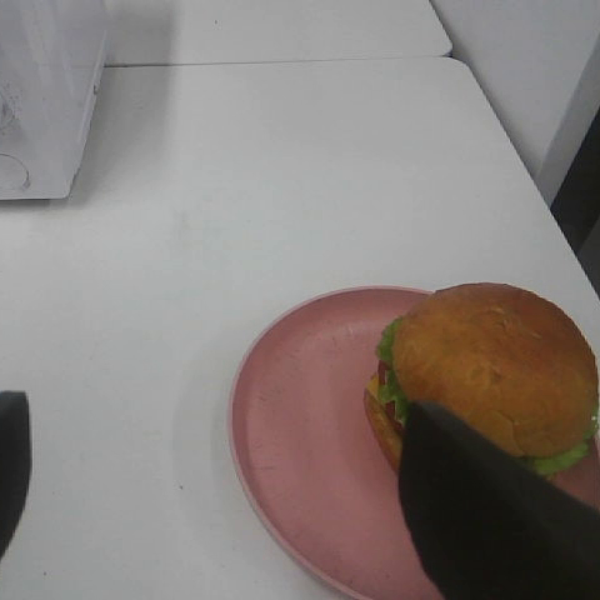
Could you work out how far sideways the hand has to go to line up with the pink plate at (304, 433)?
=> Best guess: 5.4 centimetres right.
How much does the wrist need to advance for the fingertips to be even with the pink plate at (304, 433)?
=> About 22.0 centimetres, forward only.
